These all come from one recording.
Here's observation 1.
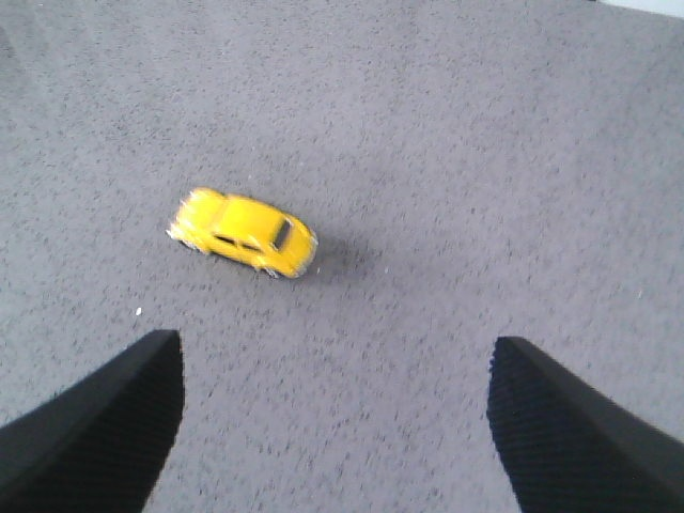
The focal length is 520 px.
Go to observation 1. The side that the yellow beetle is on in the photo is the left.
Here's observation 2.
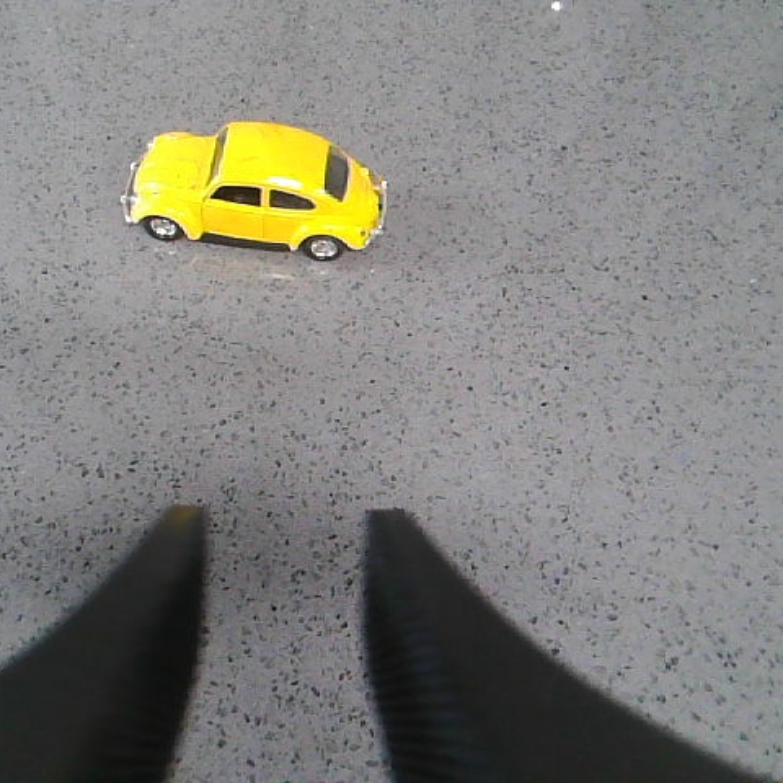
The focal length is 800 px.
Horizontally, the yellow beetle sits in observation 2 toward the left.
